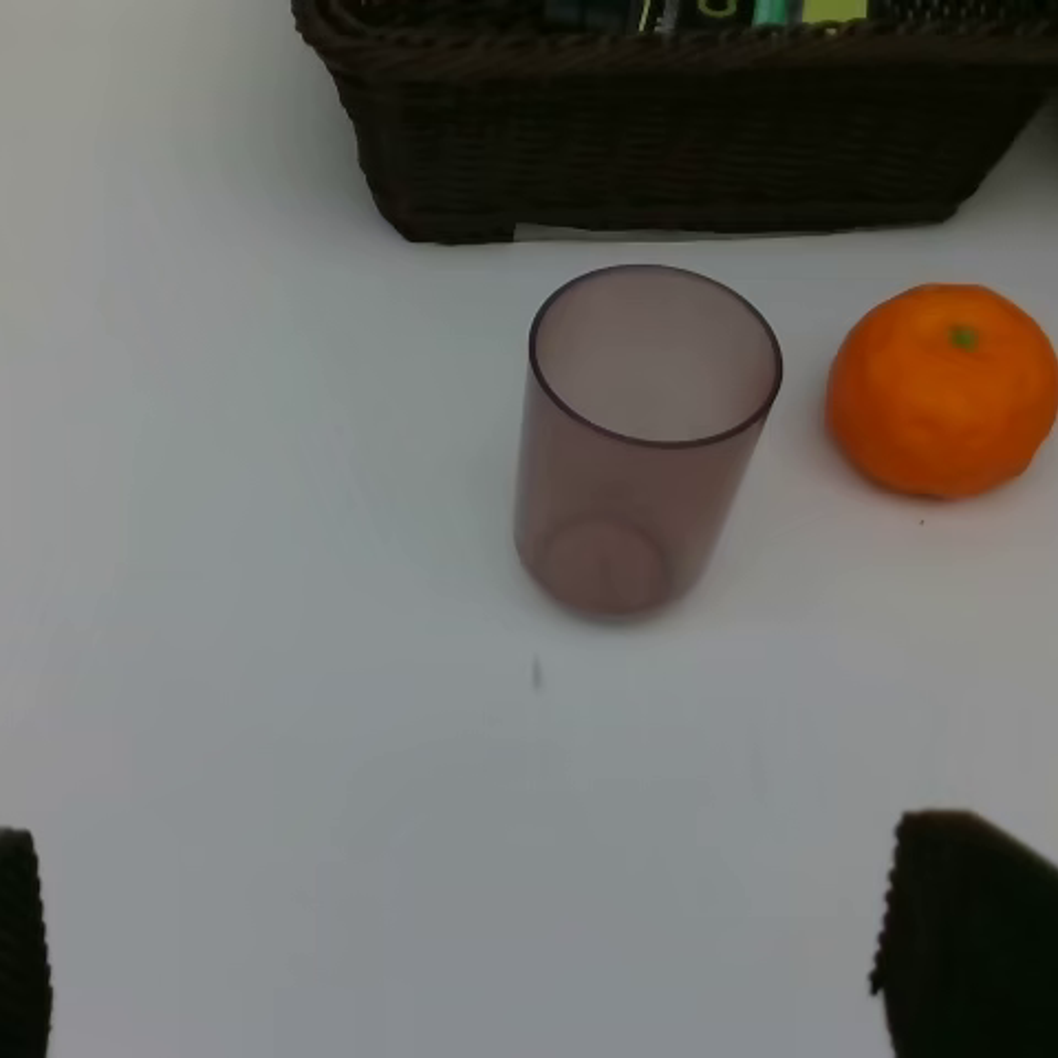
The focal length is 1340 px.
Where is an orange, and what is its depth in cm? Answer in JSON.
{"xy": [946, 380], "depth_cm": 43.2}
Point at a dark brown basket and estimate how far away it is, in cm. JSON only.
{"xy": [499, 122], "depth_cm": 47.3}
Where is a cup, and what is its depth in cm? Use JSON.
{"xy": [657, 369], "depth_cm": 39.4}
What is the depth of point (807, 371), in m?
0.491
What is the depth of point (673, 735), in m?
0.408
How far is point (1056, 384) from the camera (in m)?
0.441
